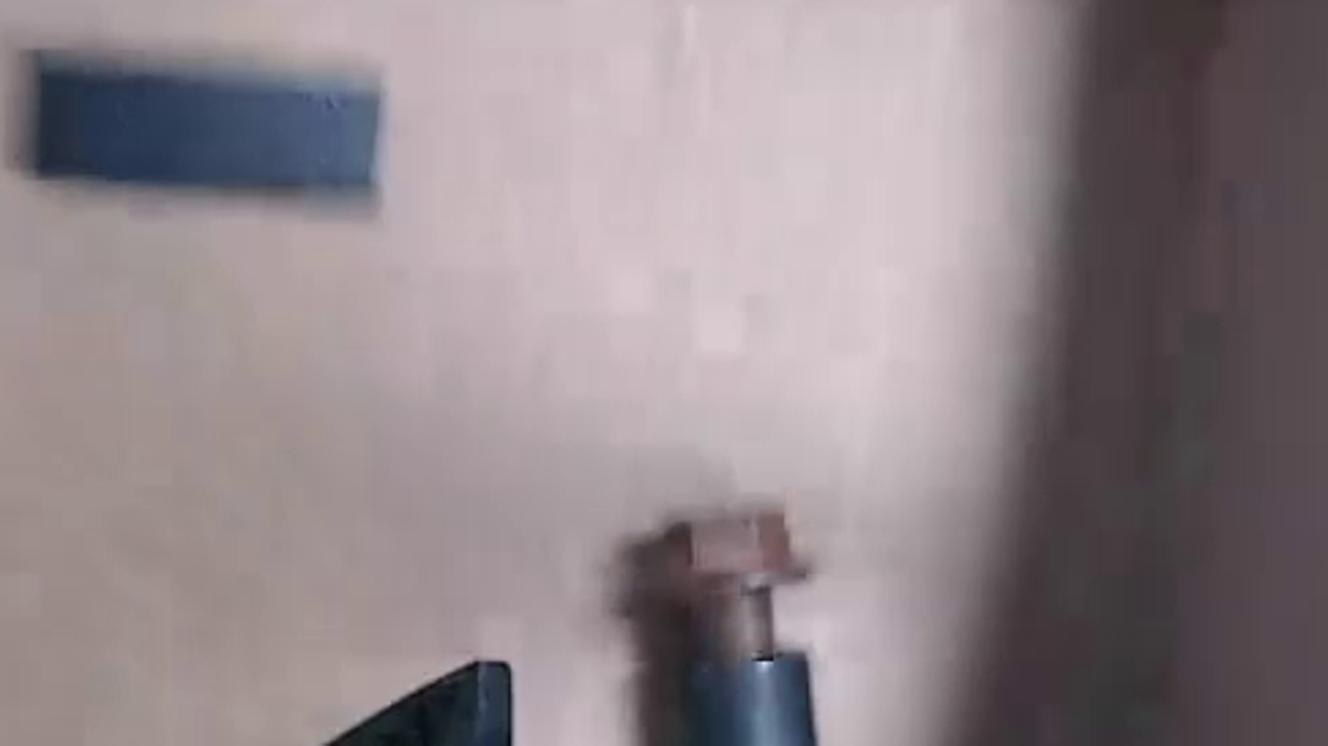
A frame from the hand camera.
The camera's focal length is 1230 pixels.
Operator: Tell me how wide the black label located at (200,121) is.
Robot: ~1.9 cm
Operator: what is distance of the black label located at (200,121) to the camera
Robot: ~17.2 cm
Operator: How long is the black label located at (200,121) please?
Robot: ~5.0 cm
